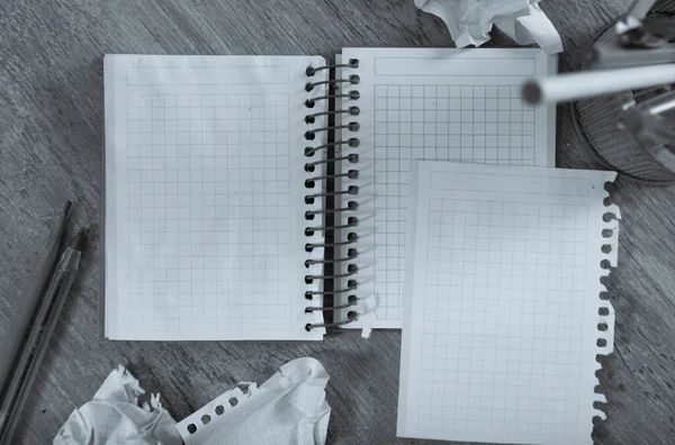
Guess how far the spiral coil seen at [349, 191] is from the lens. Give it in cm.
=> 50.3
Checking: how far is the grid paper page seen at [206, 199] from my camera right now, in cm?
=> 51.0
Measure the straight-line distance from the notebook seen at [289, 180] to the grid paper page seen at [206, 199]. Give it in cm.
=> 4.4
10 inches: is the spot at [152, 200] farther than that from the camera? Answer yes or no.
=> Yes
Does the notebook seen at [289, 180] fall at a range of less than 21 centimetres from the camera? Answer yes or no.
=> No
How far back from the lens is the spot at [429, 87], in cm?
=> 50.6
